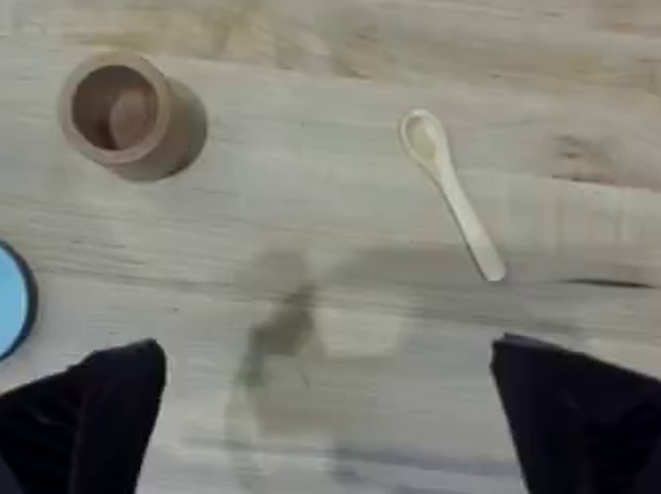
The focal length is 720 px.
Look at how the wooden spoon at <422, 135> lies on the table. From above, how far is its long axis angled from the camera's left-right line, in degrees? 64°
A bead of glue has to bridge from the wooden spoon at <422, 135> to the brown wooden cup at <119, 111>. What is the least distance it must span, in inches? 4.4 inches
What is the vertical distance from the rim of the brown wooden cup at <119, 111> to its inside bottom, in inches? 2.0 inches
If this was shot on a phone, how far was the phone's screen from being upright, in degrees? 86°
